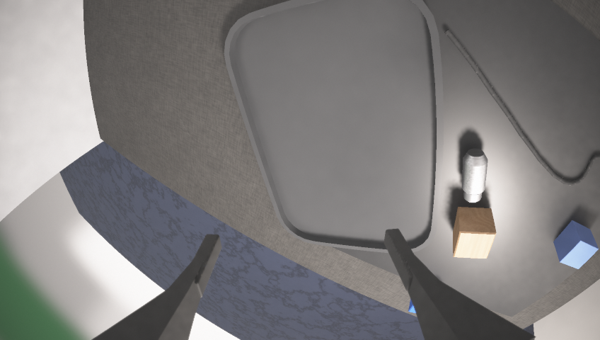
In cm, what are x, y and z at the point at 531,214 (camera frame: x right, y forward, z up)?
(25.0, 21.1, -4.9)

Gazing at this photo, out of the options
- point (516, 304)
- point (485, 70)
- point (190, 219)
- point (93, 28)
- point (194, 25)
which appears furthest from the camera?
point (190, 219)

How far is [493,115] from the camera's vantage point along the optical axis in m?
0.18

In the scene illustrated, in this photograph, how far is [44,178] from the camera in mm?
369

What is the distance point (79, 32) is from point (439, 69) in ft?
1.81

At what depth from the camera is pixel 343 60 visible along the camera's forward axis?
8.46 inches

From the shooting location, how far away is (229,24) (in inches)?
9.37

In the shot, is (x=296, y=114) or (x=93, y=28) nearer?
(x=296, y=114)

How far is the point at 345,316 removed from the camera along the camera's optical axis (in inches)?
71.91

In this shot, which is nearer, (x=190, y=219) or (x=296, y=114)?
(x=296, y=114)

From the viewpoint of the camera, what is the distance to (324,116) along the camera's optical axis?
253 mm

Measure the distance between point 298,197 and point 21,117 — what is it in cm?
50.0

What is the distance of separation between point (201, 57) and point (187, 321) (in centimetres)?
27.6

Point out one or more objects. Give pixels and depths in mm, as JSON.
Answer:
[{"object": "plug", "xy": [474, 174], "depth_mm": 198}, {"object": "block", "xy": [473, 232], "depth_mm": 212}, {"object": "tray", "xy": [344, 117], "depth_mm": 245}]

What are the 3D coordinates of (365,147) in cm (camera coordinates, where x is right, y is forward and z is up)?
(6.3, 25.3, 2.2)

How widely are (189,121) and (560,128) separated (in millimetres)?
425

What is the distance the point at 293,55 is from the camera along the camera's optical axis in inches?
9.04

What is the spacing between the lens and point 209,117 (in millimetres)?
319
